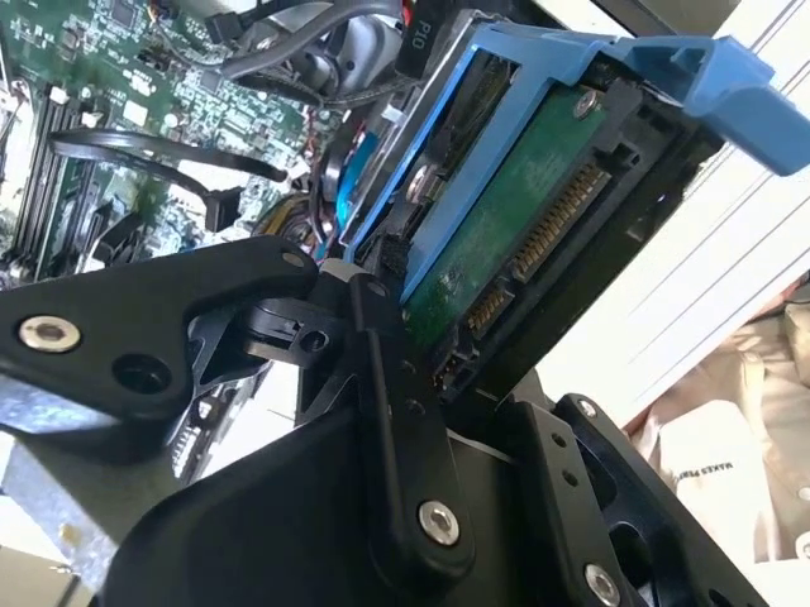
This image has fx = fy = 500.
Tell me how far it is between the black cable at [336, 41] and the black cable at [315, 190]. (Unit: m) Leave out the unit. 0.105
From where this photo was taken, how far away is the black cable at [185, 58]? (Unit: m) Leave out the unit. 0.307
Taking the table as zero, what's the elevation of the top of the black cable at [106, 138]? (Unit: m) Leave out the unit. 0.129
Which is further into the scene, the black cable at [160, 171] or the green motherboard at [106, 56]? green motherboard
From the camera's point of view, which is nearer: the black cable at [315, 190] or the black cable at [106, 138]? black cable at [106, 138]
